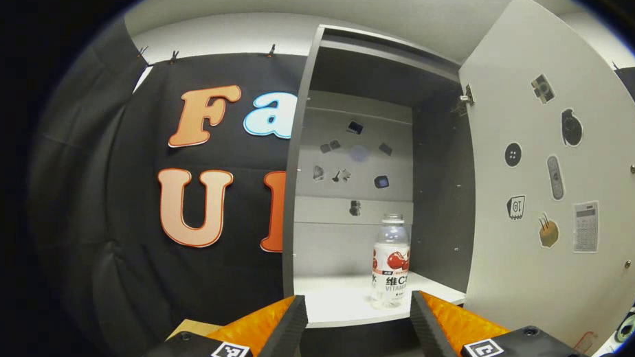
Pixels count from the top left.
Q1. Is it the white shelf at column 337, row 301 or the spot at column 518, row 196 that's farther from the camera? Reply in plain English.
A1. the white shelf at column 337, row 301

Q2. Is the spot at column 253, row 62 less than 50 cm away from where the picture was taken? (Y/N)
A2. N

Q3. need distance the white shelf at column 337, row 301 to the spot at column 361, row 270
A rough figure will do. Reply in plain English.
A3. Estimated: 22 cm.

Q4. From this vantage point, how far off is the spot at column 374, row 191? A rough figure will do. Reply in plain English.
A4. 62 cm, roughly.

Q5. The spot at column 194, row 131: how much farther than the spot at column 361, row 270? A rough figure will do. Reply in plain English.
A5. Just about 21 cm.

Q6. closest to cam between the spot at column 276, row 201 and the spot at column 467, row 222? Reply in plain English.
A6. Going with the spot at column 467, row 222.

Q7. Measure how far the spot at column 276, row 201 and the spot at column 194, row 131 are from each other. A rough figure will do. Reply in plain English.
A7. Around 48 cm.

